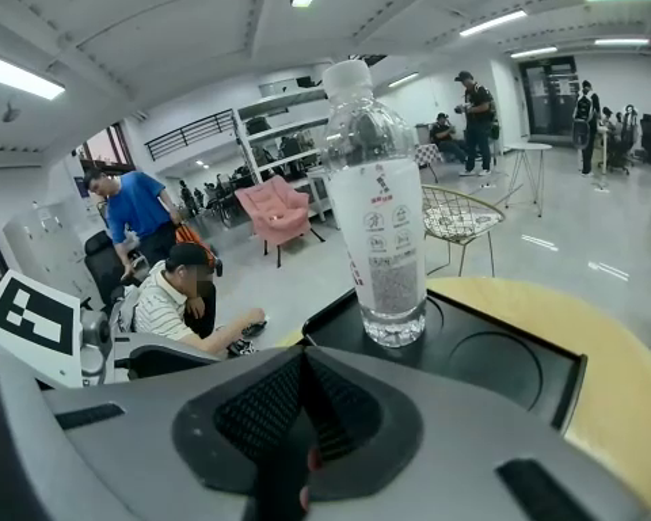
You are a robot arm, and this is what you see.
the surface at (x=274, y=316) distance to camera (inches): 61.2
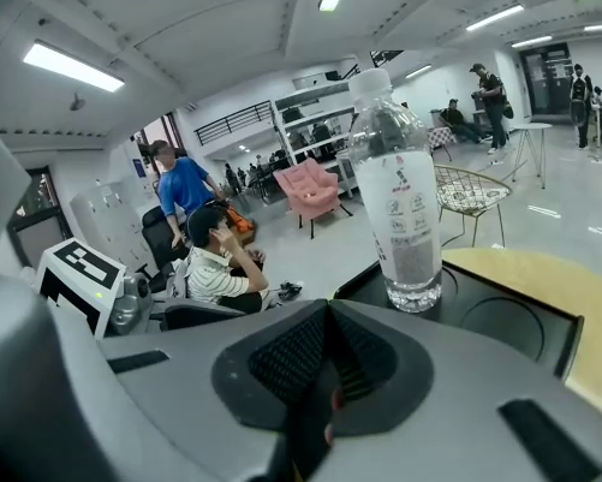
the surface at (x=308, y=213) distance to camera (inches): 87.2
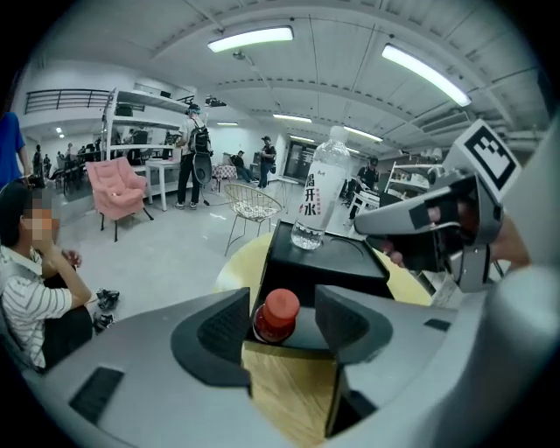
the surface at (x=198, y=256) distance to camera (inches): 47.9
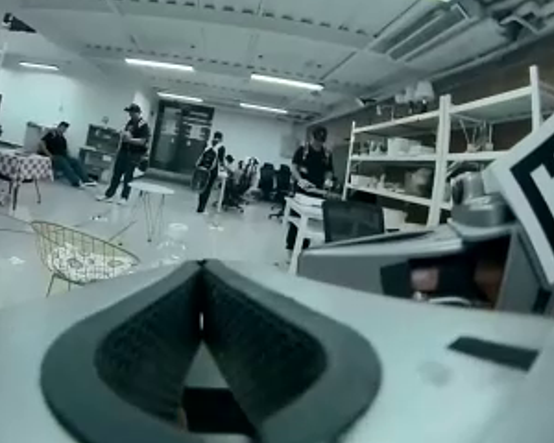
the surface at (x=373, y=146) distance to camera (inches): 163.4
